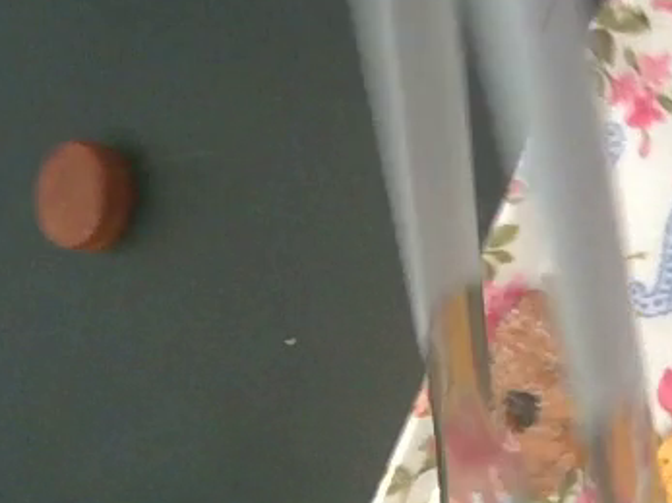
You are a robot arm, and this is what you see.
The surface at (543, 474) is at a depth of 0.223 m.
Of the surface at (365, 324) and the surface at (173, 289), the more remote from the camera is the surface at (173, 289).
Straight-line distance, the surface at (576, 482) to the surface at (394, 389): 0.070 m.
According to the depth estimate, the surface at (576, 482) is 0.218 m from the camera.
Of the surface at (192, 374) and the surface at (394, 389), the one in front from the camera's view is the surface at (394, 389).
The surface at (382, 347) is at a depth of 0.272 m.
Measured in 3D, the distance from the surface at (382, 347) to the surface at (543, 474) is 0.071 m.
